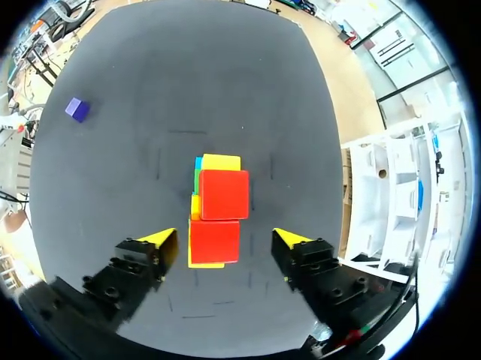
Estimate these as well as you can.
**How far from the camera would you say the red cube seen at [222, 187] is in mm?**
95

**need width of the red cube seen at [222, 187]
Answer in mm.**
30

